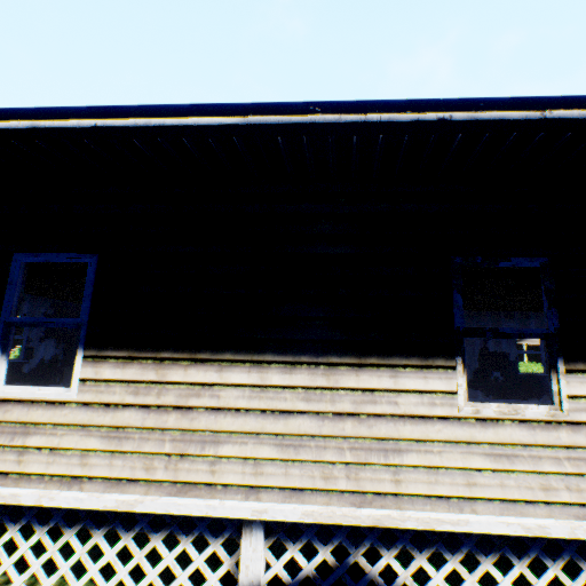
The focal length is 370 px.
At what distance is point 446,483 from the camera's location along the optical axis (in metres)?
3.48

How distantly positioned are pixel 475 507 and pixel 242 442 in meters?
2.31

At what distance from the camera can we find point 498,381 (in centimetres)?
1265

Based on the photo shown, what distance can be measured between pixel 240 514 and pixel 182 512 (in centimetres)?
57

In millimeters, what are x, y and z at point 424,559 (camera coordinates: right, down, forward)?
(1245, 2498, 3483)

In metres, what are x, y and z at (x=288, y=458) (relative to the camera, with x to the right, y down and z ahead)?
(-0.02, 1.63, 3.73)

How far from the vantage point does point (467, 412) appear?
139 inches

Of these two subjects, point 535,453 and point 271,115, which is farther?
point 535,453

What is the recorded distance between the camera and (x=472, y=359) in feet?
42.3

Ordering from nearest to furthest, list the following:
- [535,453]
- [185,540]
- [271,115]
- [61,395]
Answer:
[271,115], [535,453], [185,540], [61,395]

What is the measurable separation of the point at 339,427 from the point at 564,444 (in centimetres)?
215

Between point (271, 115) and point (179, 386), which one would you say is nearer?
point (271, 115)

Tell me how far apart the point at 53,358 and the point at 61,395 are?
477 inches

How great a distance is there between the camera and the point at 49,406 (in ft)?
13.7

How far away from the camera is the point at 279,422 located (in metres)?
3.79

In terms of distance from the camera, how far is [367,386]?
372 centimetres

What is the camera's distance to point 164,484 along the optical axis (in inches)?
152

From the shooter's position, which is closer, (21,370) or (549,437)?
(549,437)

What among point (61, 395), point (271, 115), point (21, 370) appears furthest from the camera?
point (21, 370)

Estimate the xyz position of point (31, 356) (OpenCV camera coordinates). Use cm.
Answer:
(-894, 216, 1345)

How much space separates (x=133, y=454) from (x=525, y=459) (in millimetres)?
3874

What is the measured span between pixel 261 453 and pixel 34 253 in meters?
3.47

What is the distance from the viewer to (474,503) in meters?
3.42
